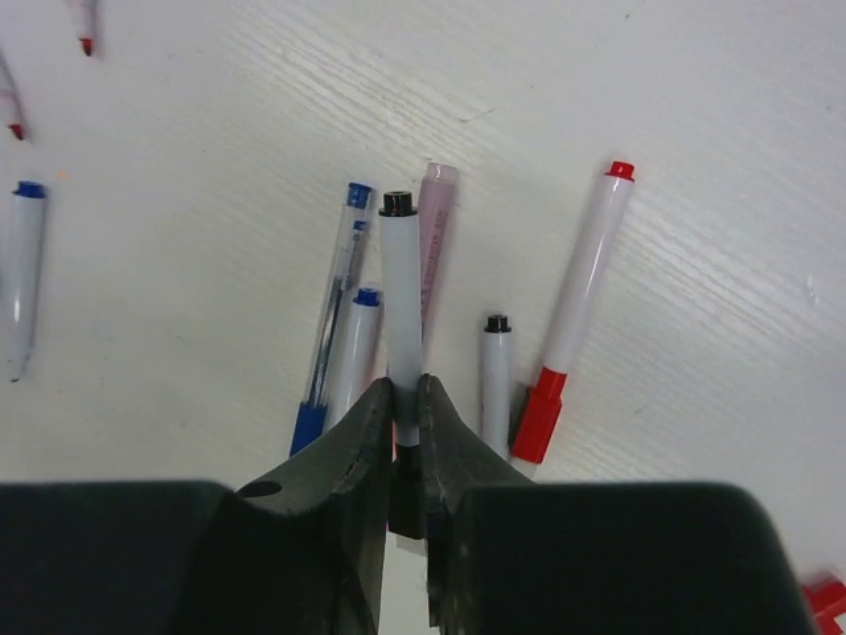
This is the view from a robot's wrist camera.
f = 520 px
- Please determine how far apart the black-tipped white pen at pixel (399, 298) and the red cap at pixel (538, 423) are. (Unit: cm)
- About 7.8 cm.
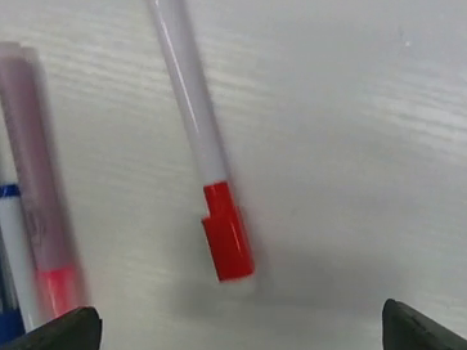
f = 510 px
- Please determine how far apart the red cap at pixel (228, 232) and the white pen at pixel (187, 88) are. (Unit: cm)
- About 5.1 cm.
